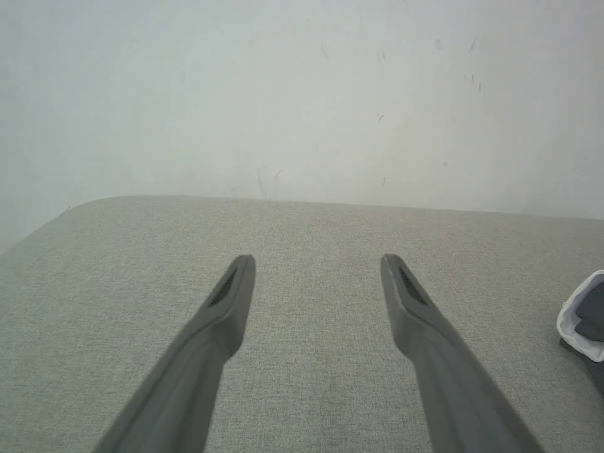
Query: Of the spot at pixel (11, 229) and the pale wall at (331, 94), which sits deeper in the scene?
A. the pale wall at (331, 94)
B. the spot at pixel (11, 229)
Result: B. the spot at pixel (11, 229)
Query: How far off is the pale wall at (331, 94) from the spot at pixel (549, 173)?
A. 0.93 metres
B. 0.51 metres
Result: B. 0.51 metres
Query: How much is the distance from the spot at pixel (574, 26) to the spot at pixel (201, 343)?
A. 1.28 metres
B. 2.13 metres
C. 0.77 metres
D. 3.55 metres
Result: C. 0.77 metres
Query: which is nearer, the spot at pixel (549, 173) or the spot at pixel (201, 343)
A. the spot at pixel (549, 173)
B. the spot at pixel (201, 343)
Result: B. the spot at pixel (201, 343)
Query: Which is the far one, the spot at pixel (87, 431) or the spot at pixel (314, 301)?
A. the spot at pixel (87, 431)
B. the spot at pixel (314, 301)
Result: B. the spot at pixel (314, 301)
